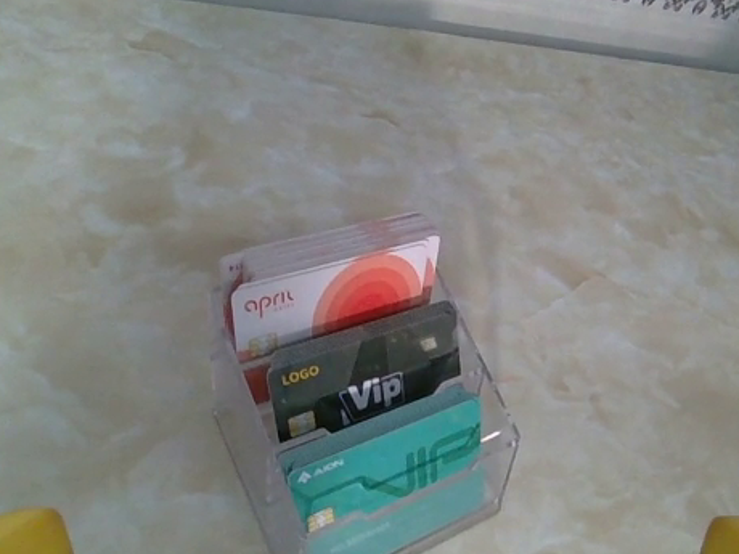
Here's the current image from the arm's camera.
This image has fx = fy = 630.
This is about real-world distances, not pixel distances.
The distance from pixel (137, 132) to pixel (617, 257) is 12.3 inches.
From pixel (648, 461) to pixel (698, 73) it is 17.7 inches.
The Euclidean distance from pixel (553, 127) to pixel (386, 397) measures 12.4 inches.
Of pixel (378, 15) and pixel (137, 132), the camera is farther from pixel (378, 15).
